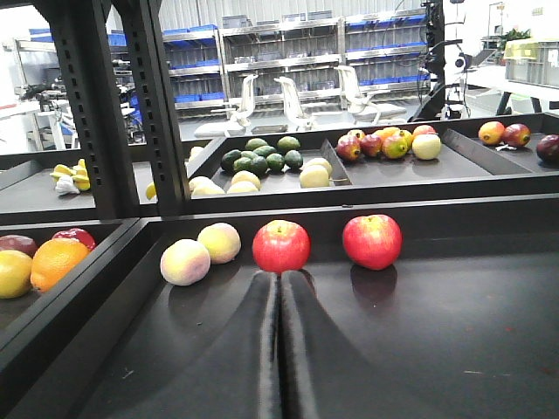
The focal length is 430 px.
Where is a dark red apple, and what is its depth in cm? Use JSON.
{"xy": [515, 135], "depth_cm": 133.0}
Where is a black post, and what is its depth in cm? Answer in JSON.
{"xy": [138, 19], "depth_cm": 76.9}
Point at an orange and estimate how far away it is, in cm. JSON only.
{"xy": [61, 253], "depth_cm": 73.5}
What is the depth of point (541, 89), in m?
2.12
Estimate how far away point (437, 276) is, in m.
0.69
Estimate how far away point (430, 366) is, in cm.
50.3
